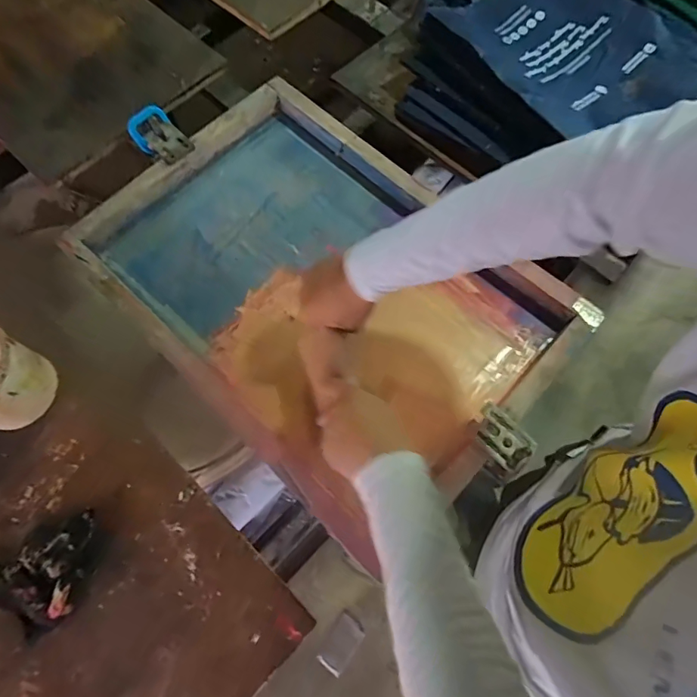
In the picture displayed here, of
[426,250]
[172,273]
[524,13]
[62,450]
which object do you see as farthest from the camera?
[524,13]

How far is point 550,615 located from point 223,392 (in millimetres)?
429

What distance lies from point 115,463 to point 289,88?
643 mm

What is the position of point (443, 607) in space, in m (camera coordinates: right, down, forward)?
(0.072, 0.197, 0.338)

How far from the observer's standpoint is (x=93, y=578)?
1.745ft

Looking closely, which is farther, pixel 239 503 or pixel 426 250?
pixel 239 503

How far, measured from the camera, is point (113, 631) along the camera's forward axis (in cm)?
52.1

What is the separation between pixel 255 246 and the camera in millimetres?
685

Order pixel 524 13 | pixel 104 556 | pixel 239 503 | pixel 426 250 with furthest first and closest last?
pixel 239 503 > pixel 524 13 > pixel 104 556 > pixel 426 250

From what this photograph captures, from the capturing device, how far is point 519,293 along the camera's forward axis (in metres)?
0.641

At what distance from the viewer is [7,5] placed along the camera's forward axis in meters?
0.912

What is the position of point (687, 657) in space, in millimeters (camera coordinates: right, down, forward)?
(151, 137, 197)

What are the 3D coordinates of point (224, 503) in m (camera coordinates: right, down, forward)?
(-0.338, 0.422, 1.207)

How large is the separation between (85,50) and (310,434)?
2.949 feet

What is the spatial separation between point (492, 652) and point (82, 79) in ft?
3.554

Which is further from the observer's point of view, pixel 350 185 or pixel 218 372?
pixel 350 185

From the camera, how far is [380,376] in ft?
2.034

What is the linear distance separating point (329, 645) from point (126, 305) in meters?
1.165

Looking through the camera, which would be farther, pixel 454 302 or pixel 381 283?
pixel 454 302

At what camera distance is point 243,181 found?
0.738 metres

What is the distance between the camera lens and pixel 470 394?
0.615 metres

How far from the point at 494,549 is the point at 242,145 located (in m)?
0.727

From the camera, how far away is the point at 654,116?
33.5 cm
